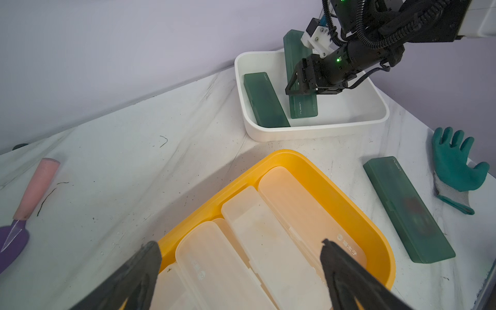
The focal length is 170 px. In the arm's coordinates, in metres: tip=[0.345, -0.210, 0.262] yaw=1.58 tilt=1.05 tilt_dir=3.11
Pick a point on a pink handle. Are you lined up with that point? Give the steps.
Pink handle: at (49, 165)
Where the gripper would land, going straight down: (234, 265)
Offset right in the picture ≈ -0.342 m
Offset up in the picture ≈ 0.145 m
Picture right, in the arm's axes = (cos(yaw), sin(yaw)) = (cos(1.58), sin(1.58)) = (-0.009, 1.000)
Picture up, in the arm's axes = (-sin(yaw), cos(yaw)) = (-1.000, -0.009)
Move = offset right × picture right + offset up × picture up = -0.342 × (-0.009, 1.000) + 0.145 × (-1.000, -0.009) = (-0.142, -0.343) m
New position = tip + move = (0.345, -0.210) + (-0.142, -0.343) = (0.203, -0.553) m
Length of the move = √((-0.142)² + (-0.343)²) = 0.371 m
Lined up (within 0.02 m)? 0.371 ≥ 0.02, so no
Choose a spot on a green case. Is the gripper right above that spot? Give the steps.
Green case: at (427, 247)
Where the gripper would land, going straight down: (234, 265)
Offset right in the picture ≈ 0.353 m
Offset up in the picture ≈ 0.028 m
Picture right, in the arm's axes = (cos(yaw), sin(yaw)) = (cos(1.58), sin(1.58)) = (-0.009, 1.000)
Picture up, in the arm's axes = (-sin(yaw), cos(yaw)) = (-1.000, -0.009)
Move = offset right × picture right + offset up × picture up = 0.353 × (-0.009, 1.000) + 0.028 × (-1.000, -0.009) = (-0.031, 0.353) m
New position = tip + move = (0.345, -0.210) + (-0.031, 0.353) = (0.314, 0.143) m
Length of the move = √((-0.031)² + 0.353²) = 0.354 m
Lined up (within 0.02 m)? 0.354 ≥ 0.02, so no
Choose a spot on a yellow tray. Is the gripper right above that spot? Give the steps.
Yellow tray: at (343, 210)
Where the gripper would land, going straight down: (234, 265)
Offset right in the picture ≈ 0.189 m
Offset up in the picture ≈ 0.077 m
Picture right, in the arm's axes = (cos(yaw), sin(yaw)) = (cos(1.58), sin(1.58)) = (-0.009, 1.000)
Picture up, in the arm's axes = (-sin(yaw), cos(yaw)) = (-1.000, -0.009)
Move = offset right × picture right + offset up × picture up = 0.189 × (-0.009, 1.000) + 0.077 × (-1.000, -0.009) = (-0.079, 0.188) m
New position = tip + move = (0.345, -0.210) + (-0.079, 0.188) = (0.266, -0.022) m
Length of the move = √((-0.079)² + 0.188²) = 0.204 m
Lined up (within 0.02 m)? 0.204 ≥ 0.02, so no
